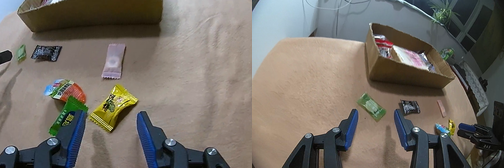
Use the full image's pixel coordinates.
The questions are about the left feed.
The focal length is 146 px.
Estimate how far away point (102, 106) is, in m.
0.143
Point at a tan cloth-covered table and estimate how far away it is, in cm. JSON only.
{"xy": [214, 70], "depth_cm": 13.6}
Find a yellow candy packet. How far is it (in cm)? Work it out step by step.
Position in the image: (113, 107)
Edges: (98, 125), (128, 91)
Apparent size = √((128 - 98)² + (125 - 91)²) = 45 px
Actual size ≈ 4.6 cm
Depth = focal length · actual size / apparent size = 146 · 4.6 / 45 = 14.9 cm
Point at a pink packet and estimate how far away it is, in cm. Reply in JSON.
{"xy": [114, 64], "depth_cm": 17.2}
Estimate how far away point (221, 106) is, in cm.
11.5
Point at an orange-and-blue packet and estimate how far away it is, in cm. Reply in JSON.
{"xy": [66, 89], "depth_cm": 15.4}
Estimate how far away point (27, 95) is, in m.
0.190
